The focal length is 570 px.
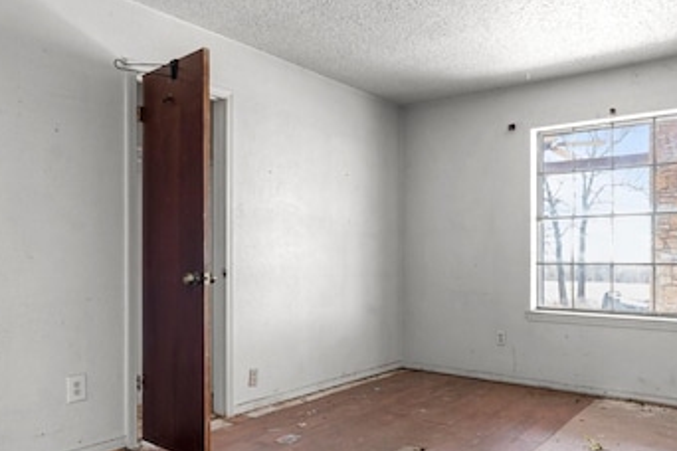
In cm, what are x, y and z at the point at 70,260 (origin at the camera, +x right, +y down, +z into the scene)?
(-138, 19, 306)

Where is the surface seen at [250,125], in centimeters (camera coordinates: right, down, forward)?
(-60, -69, 410)

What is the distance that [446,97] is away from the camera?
5291 millimetres

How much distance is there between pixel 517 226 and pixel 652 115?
1.32 metres

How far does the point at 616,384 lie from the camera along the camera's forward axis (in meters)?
4.12

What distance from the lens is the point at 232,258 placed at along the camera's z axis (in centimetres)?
395

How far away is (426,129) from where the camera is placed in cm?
542

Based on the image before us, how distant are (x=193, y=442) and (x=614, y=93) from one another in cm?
382

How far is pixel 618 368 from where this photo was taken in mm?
4123

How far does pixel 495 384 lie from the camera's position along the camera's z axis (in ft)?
15.3

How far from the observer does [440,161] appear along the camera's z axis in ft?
17.4

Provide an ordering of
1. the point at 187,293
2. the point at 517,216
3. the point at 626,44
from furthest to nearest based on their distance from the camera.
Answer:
the point at 517,216 → the point at 626,44 → the point at 187,293

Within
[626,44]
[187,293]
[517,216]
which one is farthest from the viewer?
[517,216]

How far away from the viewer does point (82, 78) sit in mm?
3175

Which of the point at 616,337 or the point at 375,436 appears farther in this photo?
the point at 616,337

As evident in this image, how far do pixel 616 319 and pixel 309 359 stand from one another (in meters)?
2.40

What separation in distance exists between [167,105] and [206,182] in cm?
60

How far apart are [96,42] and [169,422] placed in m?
2.08

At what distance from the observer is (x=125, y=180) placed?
330cm

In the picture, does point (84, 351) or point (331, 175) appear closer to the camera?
point (84, 351)

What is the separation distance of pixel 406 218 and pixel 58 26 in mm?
3361

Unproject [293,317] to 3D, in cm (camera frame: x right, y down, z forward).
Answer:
(-33, 72, 437)

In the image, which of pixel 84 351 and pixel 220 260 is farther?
pixel 220 260
